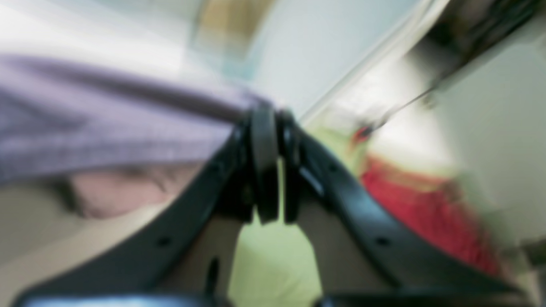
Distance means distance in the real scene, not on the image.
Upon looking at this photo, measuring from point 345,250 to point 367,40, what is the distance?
1.005 ft

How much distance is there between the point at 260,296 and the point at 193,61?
518 millimetres

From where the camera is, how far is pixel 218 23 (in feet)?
2.507

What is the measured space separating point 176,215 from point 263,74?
1.732 feet

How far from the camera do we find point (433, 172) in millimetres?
988

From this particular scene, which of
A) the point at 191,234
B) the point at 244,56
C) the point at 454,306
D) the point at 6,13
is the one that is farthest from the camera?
the point at 244,56

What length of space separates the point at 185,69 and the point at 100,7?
21.3 cm

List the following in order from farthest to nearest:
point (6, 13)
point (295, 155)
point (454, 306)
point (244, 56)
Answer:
point (244, 56) → point (6, 13) → point (295, 155) → point (454, 306)

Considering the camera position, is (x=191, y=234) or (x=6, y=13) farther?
(x=6, y=13)

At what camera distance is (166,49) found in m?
0.621

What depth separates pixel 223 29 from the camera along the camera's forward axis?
0.763 m

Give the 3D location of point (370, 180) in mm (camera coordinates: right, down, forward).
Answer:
(274, 75, 775)

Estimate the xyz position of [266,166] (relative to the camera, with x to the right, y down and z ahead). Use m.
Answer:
(-0.002, 0.005, 0.095)

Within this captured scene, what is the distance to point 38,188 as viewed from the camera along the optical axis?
1.227 feet

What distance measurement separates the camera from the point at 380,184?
79.1 cm

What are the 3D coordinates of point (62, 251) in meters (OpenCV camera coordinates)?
(-0.271, 0.126, 0.358)

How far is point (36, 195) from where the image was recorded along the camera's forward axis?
37.0cm

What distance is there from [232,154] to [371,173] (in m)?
0.761

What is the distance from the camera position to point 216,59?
2.260 feet

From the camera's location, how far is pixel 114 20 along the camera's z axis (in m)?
0.582

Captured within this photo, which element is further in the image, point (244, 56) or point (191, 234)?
point (244, 56)

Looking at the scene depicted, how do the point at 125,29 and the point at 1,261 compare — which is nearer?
the point at 1,261
